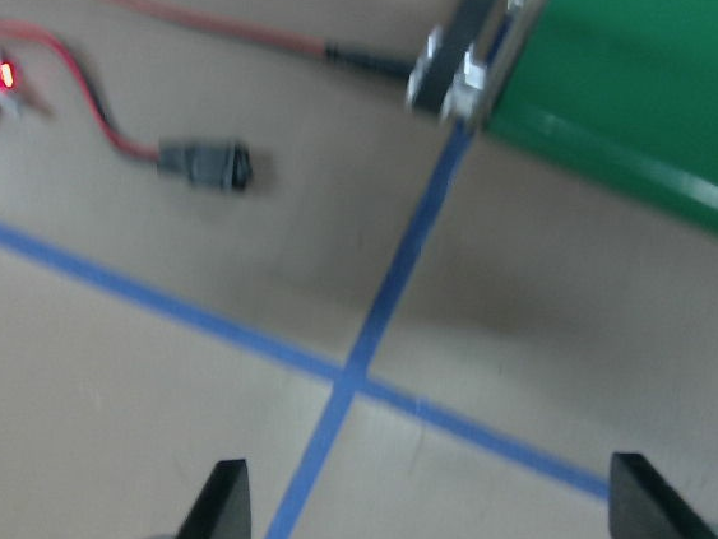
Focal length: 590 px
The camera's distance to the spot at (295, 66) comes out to 257 mm.
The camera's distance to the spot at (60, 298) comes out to 268 mm.
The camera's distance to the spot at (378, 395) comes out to 262 mm.
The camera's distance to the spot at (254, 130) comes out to 260 mm.
